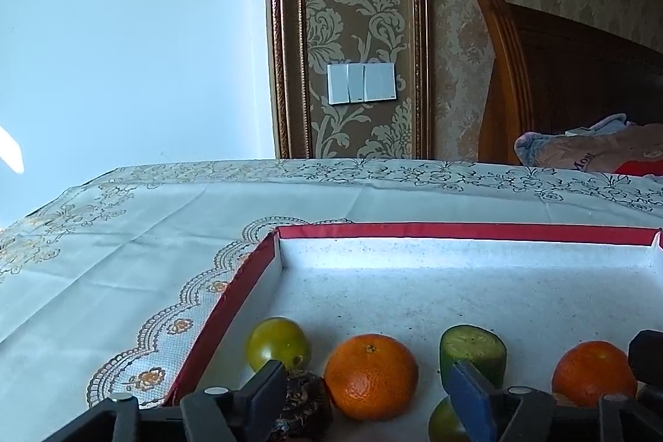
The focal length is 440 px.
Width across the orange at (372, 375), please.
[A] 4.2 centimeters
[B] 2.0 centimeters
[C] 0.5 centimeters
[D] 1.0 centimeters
A

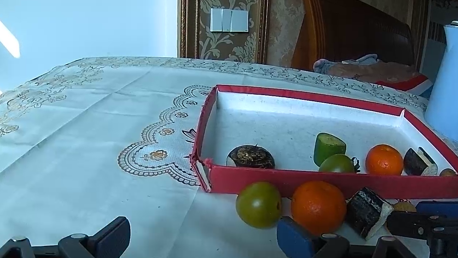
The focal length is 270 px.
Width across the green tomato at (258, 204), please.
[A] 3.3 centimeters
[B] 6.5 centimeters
A

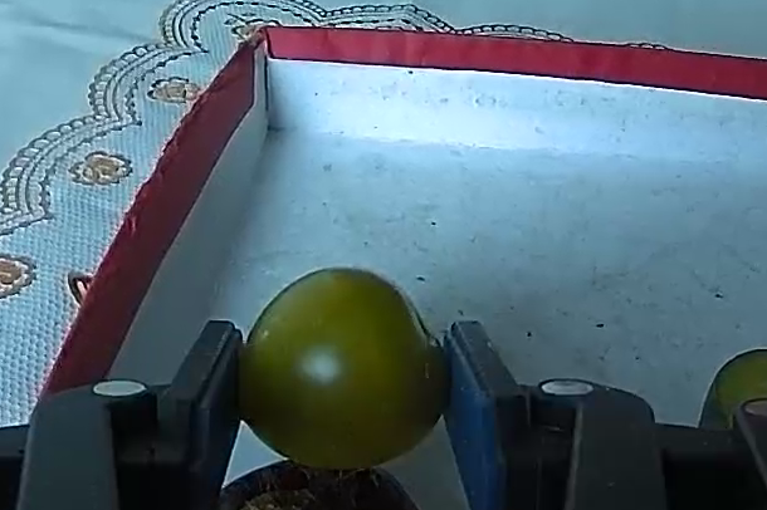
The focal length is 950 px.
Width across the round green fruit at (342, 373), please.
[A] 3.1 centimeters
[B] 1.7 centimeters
A

